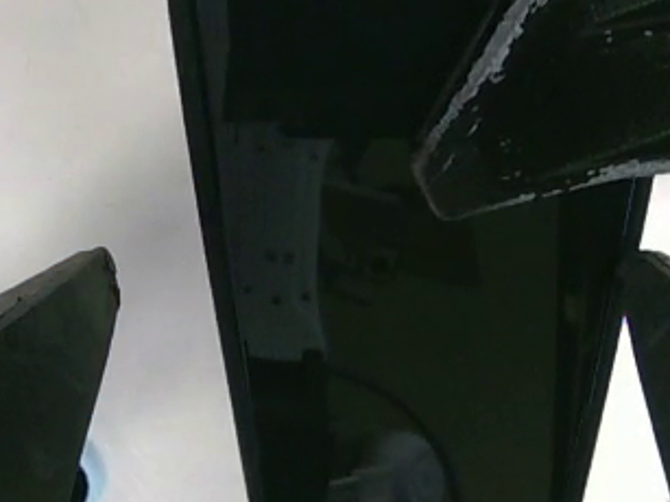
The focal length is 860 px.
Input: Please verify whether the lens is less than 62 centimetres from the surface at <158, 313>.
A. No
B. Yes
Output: B
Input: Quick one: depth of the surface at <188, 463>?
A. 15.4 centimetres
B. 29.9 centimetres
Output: B
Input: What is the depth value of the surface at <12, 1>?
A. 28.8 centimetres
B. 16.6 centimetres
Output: A
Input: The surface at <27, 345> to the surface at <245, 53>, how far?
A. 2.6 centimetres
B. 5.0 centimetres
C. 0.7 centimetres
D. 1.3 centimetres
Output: B
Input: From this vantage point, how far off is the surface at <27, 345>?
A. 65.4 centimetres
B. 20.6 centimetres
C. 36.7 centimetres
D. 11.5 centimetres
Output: D
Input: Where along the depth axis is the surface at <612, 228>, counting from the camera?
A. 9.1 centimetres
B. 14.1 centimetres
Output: B
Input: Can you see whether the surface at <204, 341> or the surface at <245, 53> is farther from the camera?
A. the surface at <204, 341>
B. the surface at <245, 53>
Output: A
